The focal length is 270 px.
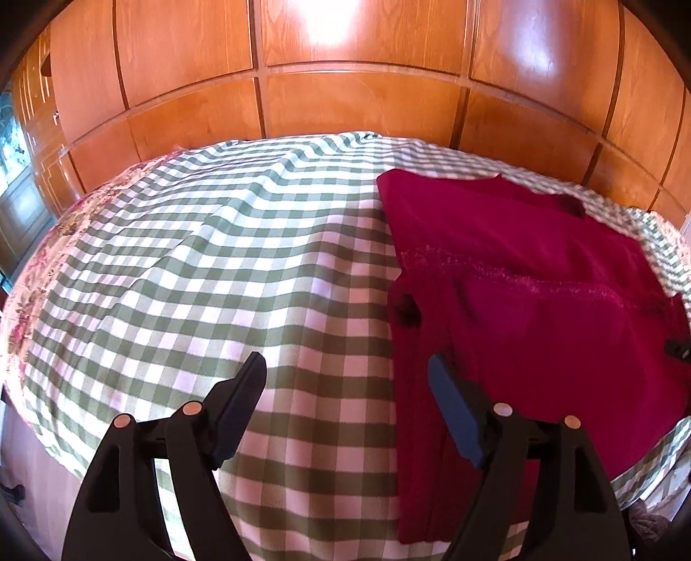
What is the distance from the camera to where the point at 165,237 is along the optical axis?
0.24 meters

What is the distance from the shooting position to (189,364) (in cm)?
15.2

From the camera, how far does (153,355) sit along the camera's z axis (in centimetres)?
15.2

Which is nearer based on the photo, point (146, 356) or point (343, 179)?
point (146, 356)

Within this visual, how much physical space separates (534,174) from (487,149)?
0.12 meters

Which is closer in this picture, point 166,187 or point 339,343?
point 339,343

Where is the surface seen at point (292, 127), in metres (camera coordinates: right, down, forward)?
(-0.105, -0.327, 0.460)

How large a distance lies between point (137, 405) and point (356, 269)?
0.640 feet

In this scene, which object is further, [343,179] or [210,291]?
[343,179]

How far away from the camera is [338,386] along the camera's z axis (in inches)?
5.82

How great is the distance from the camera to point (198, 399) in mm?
136

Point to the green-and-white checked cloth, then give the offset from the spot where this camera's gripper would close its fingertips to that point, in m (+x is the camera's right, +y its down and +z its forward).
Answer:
(216, 281), offset (-0.106, -0.042, 0.073)

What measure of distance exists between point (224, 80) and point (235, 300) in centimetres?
48.5

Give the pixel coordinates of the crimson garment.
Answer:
(540, 311)

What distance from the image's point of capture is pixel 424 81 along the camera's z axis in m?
0.36

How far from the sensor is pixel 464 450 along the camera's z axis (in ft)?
0.22

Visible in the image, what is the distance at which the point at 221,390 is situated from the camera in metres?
0.08

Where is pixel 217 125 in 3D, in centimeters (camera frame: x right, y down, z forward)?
(-27.2, -35.1, 44.4)

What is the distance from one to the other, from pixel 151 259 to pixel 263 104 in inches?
15.47
